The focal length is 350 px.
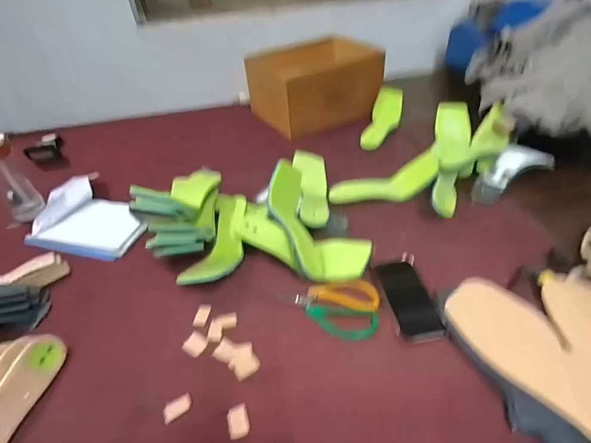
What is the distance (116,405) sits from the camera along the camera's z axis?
462 millimetres

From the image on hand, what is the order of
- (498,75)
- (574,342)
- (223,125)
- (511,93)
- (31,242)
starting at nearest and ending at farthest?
(574,342), (31,242), (511,93), (498,75), (223,125)

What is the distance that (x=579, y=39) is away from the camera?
0.864 metres

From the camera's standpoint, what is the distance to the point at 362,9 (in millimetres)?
1229

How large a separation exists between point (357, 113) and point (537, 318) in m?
0.693

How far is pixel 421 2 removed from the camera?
1186mm

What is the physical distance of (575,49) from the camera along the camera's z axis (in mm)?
865

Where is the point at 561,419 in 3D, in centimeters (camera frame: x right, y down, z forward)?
(30.5, 22.7, 40.0)

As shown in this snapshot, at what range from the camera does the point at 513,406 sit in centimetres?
41.4

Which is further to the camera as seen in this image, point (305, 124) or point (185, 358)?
point (305, 124)

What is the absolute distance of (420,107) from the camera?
1241 mm

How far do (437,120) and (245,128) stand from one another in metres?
0.619

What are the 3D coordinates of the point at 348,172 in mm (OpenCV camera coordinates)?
(128, -116, 832)

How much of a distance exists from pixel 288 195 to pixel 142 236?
301 millimetres

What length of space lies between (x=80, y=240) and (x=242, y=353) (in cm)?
48.2

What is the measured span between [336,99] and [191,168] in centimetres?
48.2

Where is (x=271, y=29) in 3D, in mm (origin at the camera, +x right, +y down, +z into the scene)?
(-86, -681, 1236)

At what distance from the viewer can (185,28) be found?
44.68 inches

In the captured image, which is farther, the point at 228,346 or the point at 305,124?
the point at 305,124

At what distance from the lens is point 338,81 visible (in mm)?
927

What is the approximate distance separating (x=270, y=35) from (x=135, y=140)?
63.8 centimetres

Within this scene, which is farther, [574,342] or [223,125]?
[223,125]

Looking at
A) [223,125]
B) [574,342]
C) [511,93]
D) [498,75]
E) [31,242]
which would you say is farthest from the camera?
[223,125]
